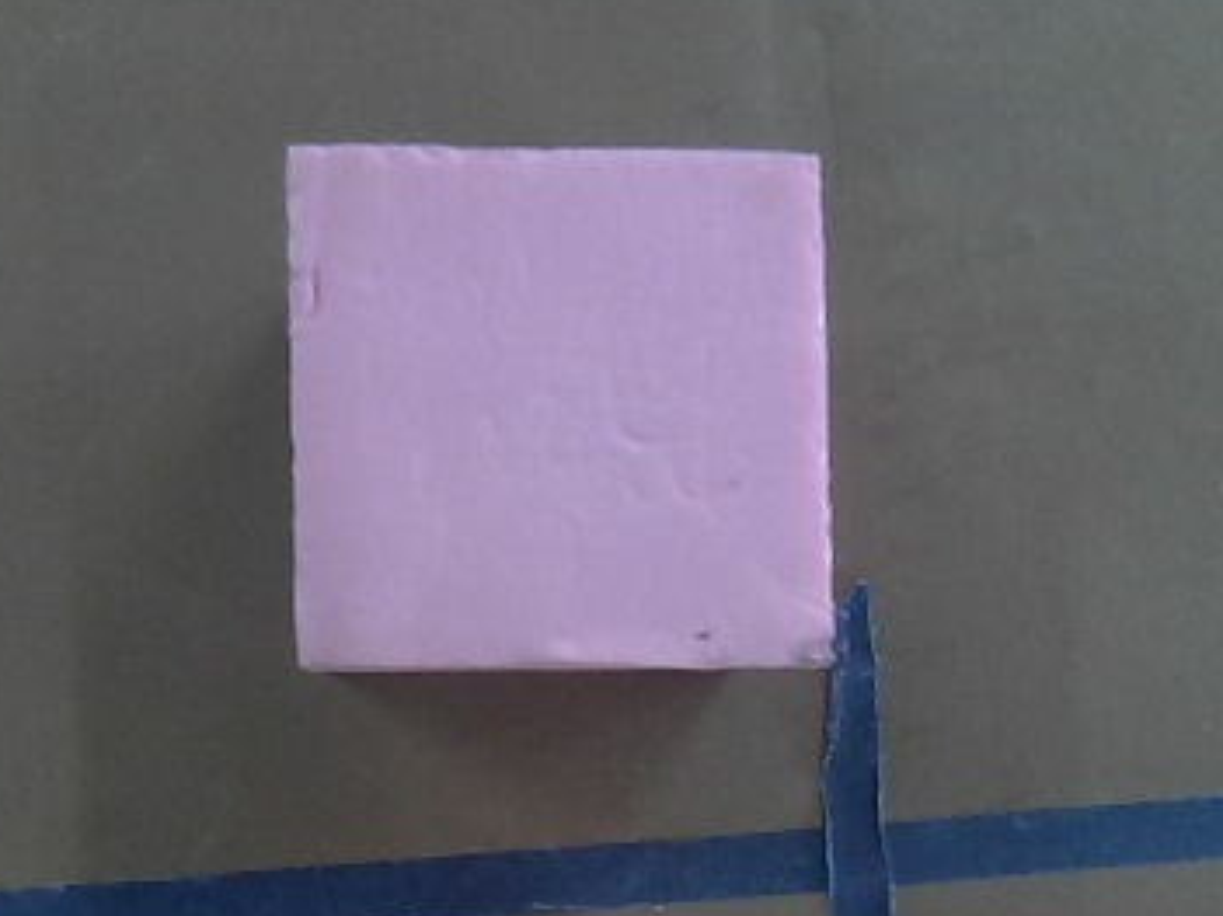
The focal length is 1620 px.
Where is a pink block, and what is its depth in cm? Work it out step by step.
Location: (555, 350)
Endpoints: (294, 407), (824, 407)
Size in the image = 824 - 294 = 530 px
Real size ≈ 6.1 cm
Distance = focal length × real size / size in the image = 1620 × 6.1 / 530 = 18.6 cm
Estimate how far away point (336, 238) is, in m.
0.184
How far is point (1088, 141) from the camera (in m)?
0.256
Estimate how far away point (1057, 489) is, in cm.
25.3
